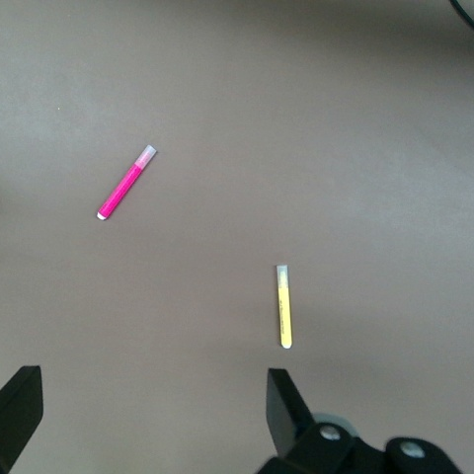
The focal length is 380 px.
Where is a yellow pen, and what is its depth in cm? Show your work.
Pixel: (281, 269)
Edge pixels: (282, 265), (286, 347)
Span in pixels = sqrt((286 - 282)^2 + (347 - 265)^2) = 82 px
True span ≈ 13.2 cm
Distance from the camera = focal length * true span / span in pixels = 380 * 13.2 / 82 = 61.2 cm
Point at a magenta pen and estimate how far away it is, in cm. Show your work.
Pixel: (149, 152)
Edge pixels: (99, 219), (152, 147)
Span in pixels = sqrt((152 - 99)^2 + (219 - 147)^2) = 89 px
True span ≈ 13.4 cm
Distance from the camera = focal length * true span / span in pixels = 380 * 13.4 / 89 = 57.2 cm
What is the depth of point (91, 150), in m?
0.58
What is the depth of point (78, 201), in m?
0.58
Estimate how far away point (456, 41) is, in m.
0.56
